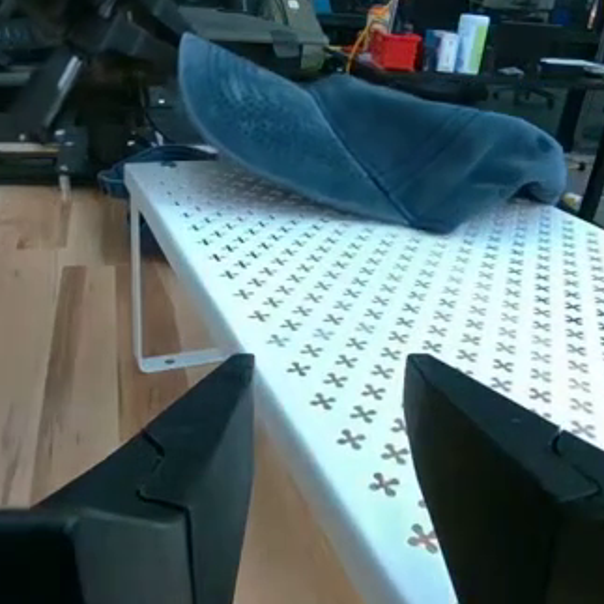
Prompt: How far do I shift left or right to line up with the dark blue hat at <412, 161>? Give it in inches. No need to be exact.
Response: That's 2 in right.

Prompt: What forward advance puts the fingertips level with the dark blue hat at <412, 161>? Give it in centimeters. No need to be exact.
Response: Roughly 19 cm ahead of the tips.

